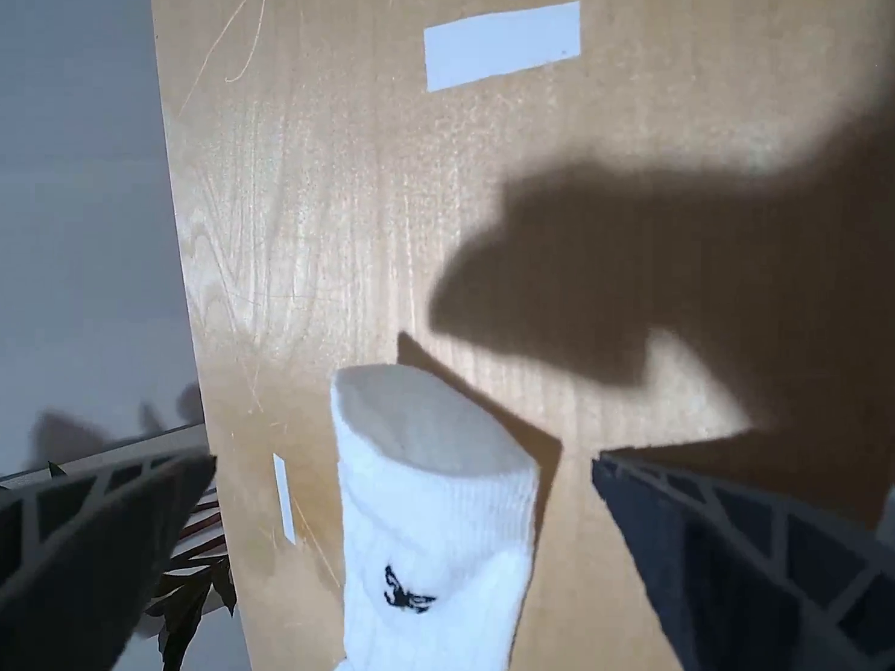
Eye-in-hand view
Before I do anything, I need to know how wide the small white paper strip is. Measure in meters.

0.013

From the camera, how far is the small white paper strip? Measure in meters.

0.120

